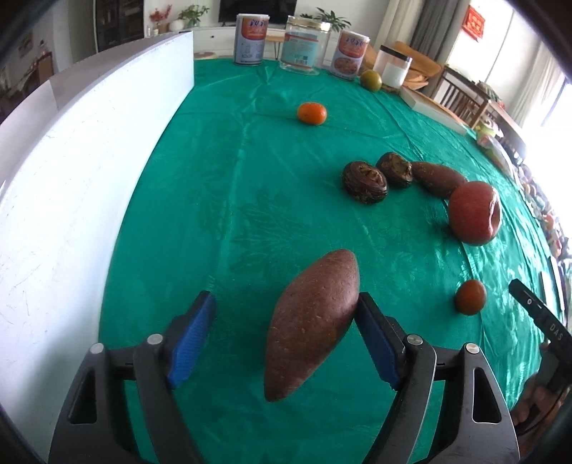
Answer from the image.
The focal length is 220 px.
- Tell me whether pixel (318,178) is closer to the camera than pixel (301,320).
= no
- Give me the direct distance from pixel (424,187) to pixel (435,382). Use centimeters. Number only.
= 20.9
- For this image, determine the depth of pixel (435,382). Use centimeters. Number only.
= 10.8
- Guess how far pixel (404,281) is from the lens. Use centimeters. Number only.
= 14.9
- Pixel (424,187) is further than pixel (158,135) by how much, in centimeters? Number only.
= 3.0
